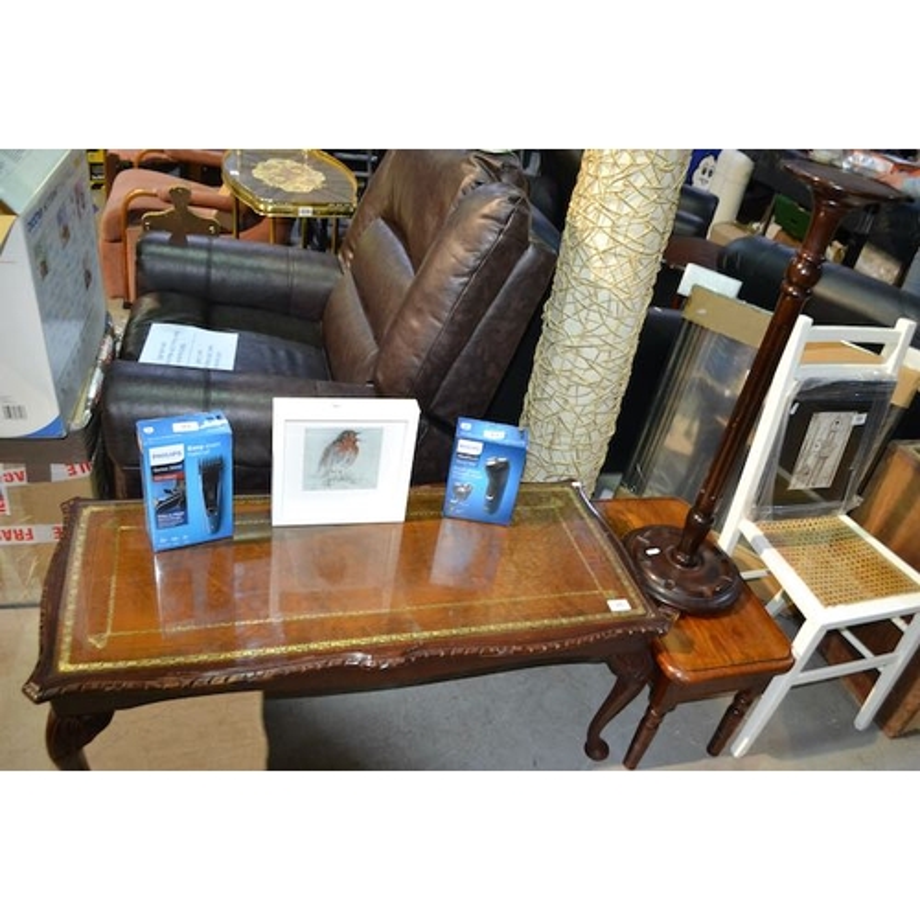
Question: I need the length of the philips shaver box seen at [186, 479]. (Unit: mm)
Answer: Approximately 212mm.

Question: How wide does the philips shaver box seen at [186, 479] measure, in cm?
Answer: Approximately 14.8cm.

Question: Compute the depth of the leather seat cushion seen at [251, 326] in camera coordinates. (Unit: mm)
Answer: Approximately 2647mm.

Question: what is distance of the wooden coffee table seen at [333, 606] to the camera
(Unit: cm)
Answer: Approximately 171.6cm.

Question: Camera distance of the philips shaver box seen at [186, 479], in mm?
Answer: Approximately 1702mm.

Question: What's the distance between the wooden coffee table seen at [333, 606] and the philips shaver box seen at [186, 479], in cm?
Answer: Approximately 31.9cm.

